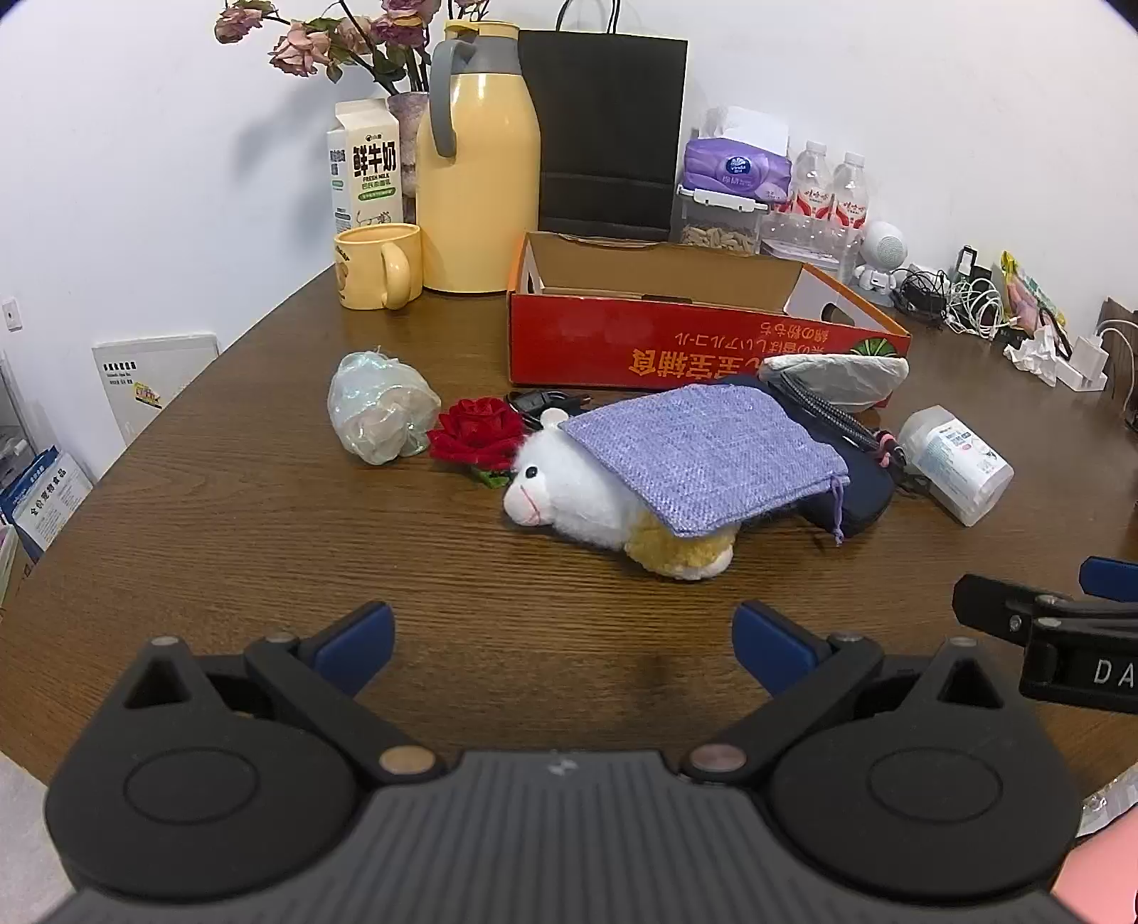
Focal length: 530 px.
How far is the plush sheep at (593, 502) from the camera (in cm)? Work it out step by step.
Real span ≈ 11.0 cm
Edge pixels: (518, 453), (709, 577)
Span in the image = √((709 - 518)² + (577 - 453)²) = 228 px
Depth = focal length × real span / span in the image = 530 × 11.0 / 228 = 25.6 cm
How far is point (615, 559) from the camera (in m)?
0.26
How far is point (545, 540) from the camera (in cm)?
26.9
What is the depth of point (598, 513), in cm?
24.1
